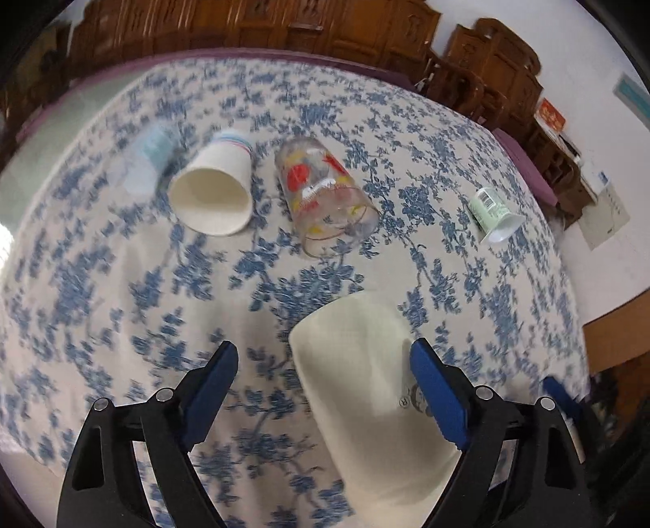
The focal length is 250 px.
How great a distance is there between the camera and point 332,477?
14.0cm

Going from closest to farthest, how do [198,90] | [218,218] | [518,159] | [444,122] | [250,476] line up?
[250,476]
[218,218]
[198,90]
[444,122]
[518,159]

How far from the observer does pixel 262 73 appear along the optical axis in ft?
1.219

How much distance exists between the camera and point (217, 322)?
0.171 m

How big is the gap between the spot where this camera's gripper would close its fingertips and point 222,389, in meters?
0.059

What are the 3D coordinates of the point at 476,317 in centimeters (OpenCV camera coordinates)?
(16.3, 4.4, 23.1)

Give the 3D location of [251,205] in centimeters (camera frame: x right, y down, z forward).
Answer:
(-5.6, -5.4, 18.0)

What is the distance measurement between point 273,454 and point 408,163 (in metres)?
0.371

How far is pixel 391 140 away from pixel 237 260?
0.981 ft

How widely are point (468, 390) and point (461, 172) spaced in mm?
397

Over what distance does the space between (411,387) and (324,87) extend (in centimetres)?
50.6

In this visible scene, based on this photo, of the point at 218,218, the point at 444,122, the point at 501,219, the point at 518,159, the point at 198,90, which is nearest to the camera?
the point at 218,218

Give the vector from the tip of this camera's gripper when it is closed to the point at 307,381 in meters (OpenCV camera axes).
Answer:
(-0.010, 0.026, 0.004)

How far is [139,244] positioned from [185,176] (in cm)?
8.3

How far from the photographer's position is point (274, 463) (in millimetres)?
137

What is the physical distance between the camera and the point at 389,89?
46.6 cm

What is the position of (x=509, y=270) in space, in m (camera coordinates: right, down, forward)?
(0.260, -0.009, 0.282)

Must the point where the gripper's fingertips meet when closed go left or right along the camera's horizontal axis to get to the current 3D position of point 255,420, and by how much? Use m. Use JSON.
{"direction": "left", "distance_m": 0.048}

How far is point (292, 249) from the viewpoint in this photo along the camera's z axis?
21.3 cm

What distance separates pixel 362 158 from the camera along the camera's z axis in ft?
0.970

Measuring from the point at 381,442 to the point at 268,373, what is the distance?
0.091m

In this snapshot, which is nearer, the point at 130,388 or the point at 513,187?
the point at 130,388

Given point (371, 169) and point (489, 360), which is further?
point (371, 169)

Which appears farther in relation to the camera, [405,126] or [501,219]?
[405,126]

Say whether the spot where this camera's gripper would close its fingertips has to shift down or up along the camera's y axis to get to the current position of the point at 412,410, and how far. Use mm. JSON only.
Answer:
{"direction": "down", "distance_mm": 38}

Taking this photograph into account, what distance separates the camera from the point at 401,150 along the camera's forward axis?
0.327 meters

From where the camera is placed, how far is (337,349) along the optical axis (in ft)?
0.444
